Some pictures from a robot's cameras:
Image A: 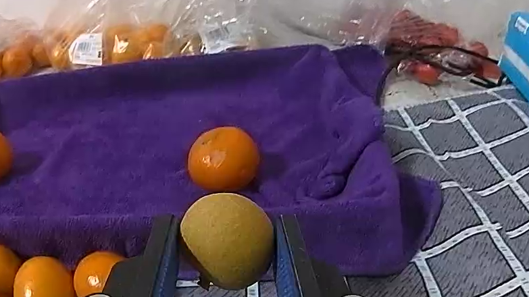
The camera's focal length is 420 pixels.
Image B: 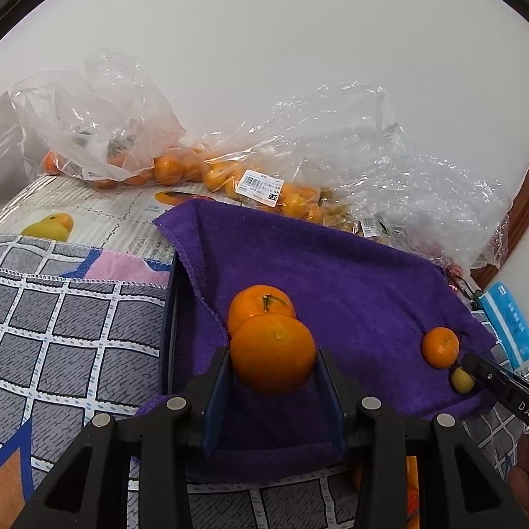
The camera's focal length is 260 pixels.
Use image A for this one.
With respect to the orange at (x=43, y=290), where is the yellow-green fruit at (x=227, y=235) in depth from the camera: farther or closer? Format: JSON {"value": "closer"}
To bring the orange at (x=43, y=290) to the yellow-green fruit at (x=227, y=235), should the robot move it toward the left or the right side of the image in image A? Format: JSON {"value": "right"}
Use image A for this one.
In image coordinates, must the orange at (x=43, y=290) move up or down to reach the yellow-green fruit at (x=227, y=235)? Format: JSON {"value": "up"}
